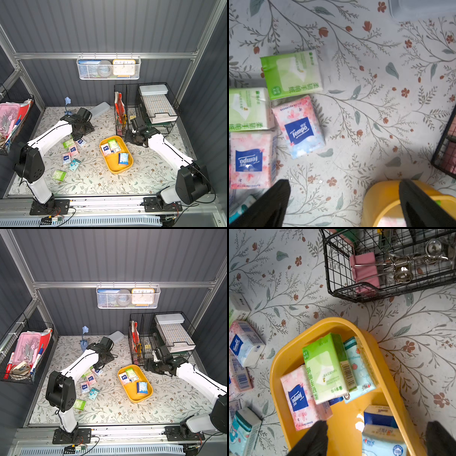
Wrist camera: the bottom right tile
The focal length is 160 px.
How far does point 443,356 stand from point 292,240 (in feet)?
1.094

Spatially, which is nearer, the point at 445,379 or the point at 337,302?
the point at 445,379

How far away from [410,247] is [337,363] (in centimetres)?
17.8

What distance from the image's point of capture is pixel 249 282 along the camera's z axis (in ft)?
1.346

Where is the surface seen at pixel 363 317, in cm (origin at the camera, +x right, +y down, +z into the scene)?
(3.4, -3.7, 25.7)

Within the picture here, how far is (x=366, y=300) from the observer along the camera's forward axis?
0.804 ft

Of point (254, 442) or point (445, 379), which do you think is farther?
point (254, 442)

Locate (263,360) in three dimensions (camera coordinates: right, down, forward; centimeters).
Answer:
(-15.9, 3.5, 39.1)

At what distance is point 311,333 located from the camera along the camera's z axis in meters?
0.226

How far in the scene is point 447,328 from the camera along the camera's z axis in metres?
0.188

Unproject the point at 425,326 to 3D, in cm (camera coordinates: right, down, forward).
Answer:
(11.3, -2.0, 20.4)

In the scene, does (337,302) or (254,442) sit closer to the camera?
(337,302)

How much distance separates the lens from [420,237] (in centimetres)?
19.9

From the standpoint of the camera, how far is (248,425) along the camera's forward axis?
0.375 meters

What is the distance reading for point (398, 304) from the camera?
224 millimetres

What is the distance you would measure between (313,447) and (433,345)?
18.2 centimetres

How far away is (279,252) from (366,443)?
35.8cm

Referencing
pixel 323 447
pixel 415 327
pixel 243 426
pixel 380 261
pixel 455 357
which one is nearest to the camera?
pixel 323 447

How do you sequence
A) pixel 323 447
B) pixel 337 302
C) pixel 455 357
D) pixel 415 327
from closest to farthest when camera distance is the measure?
pixel 323 447, pixel 455 357, pixel 415 327, pixel 337 302

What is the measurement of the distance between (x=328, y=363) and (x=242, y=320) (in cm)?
28.6

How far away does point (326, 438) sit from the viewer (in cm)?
10.1

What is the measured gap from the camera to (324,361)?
0.219 m

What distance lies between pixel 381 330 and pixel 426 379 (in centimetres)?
9.2
